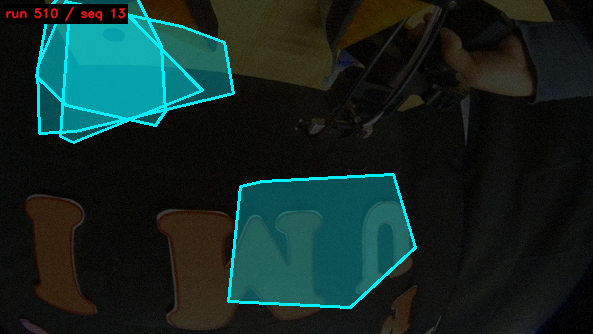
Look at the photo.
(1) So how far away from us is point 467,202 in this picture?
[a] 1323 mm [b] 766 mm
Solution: b
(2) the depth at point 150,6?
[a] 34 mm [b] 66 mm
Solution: b
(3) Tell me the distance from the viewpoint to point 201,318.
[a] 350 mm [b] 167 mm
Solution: a
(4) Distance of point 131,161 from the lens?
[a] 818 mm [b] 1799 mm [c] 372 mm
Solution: c
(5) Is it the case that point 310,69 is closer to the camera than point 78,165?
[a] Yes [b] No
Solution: b
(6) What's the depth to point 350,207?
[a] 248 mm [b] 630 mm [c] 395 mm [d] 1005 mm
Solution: b
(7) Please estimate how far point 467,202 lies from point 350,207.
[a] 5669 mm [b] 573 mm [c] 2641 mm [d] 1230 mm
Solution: b
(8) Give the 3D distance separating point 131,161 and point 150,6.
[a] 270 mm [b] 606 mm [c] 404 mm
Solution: c
